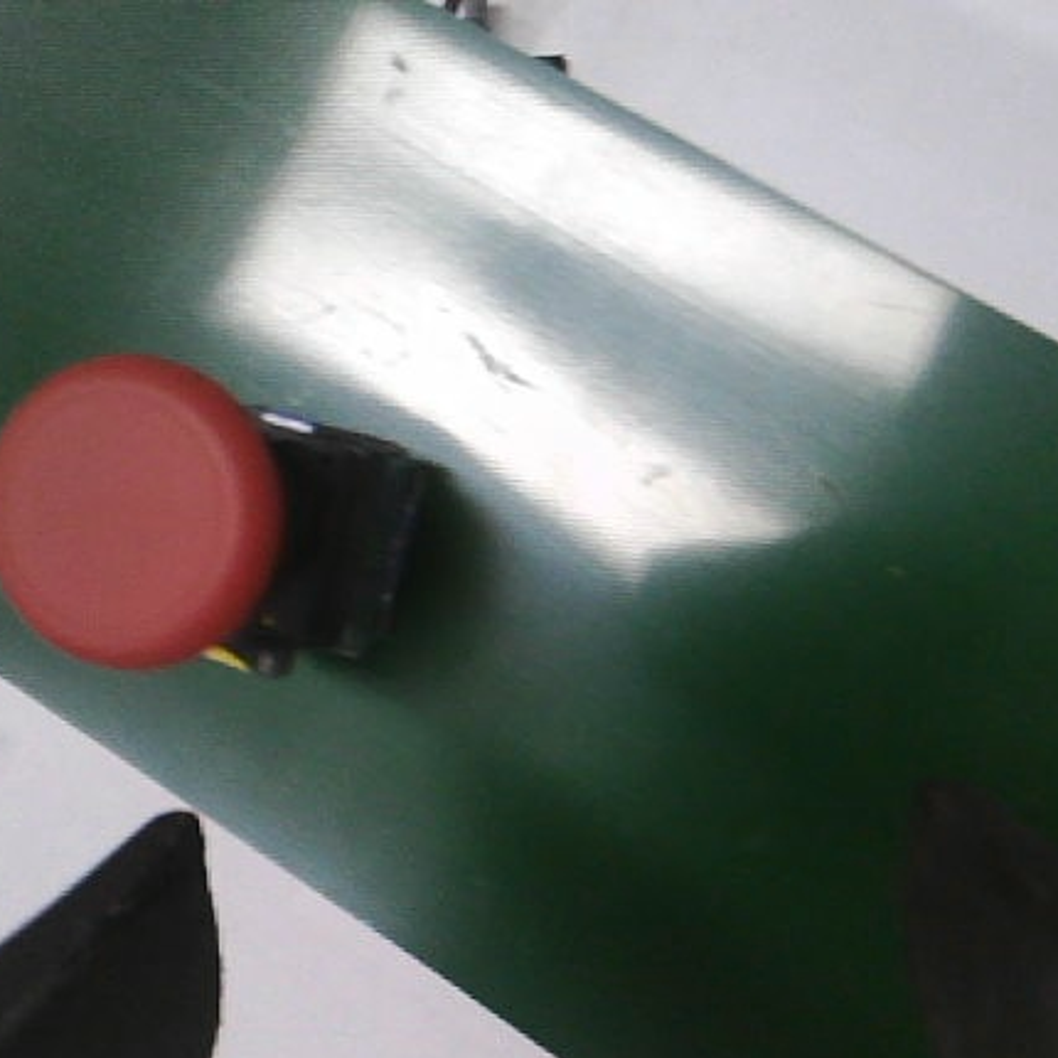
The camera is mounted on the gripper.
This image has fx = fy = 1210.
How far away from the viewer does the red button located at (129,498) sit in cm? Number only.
14.5
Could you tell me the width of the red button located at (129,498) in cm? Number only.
3.6
